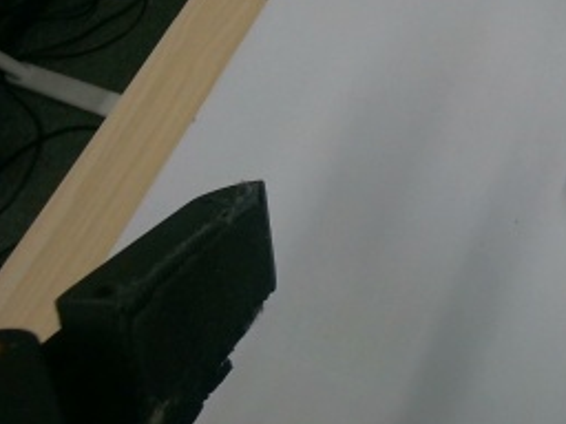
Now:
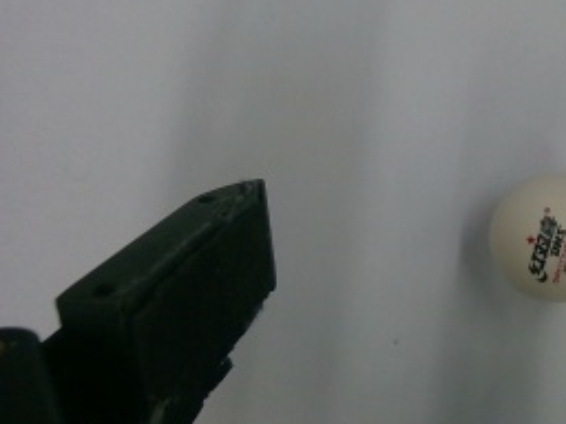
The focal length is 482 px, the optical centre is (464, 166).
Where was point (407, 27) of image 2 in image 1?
[558, 54]
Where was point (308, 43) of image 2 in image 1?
[498, 52]
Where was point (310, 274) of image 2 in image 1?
[469, 175]
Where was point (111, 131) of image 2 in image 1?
[373, 78]
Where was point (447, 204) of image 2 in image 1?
[562, 151]
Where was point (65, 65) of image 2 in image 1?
[357, 40]
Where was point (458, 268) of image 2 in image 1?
[561, 188]
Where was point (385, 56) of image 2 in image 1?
[542, 67]
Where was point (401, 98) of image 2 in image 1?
[546, 90]
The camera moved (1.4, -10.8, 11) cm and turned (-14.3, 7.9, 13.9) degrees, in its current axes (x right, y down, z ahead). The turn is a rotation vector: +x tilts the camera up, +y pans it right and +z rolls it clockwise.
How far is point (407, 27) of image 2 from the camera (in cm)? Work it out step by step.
In image 1: (558, 54)
Lens distortion: small
Without the rotation = (558, 54) rotated by (14.3, -7.9, -13.9) degrees = (449, -94)
Disparity in y = -94 - 27 = -121 px
Pixels from centre = -94 - 166 = -260 px
Depth = (focal length · move down - pixels from centre · move ahead) / disparity = (482 · (-10.8) - (-260) · 11) / (-121) = (-5205.6 - (-2860)) / (-121) = -2345.6 / (-121) = 19.4 cm
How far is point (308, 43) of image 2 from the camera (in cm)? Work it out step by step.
In image 1: (498, 52)
Lens distortion: small
Without the rotation = (498, 52) rotated by (14.3, -7.9, -13.9) degrees = (385, -83)
Disparity in y = -83 - 43 = -126 px
Pixels from centre = -83 - 166 = -249 px
Depth = (focal length · move down - pixels from centre · move ahead) / disparity = (482 · (-10.8) - (-249) · 11) / (-126) = (-5205.6 - (-2739)) / (-126) = -2466.6 / (-126) = 19.6 cm
